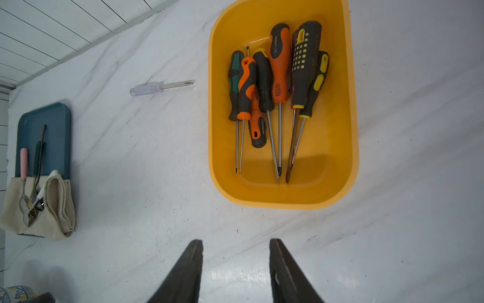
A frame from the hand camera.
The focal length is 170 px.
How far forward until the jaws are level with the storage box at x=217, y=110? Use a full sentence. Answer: Depth-wise, along the approach, the storage box at x=217, y=110 lies in front of the fingers by 169 mm.
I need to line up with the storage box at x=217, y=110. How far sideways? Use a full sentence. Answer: The left-right offset of the storage box at x=217, y=110 with respect to the end effector is 27 mm left.
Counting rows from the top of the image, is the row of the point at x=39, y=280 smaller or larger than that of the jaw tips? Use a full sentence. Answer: The row number is larger for the point at x=39, y=280.
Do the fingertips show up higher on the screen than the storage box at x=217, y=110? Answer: No.
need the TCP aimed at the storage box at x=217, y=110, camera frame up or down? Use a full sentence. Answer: In the camera picture, the vertical way to aim at the storage box at x=217, y=110 is up.
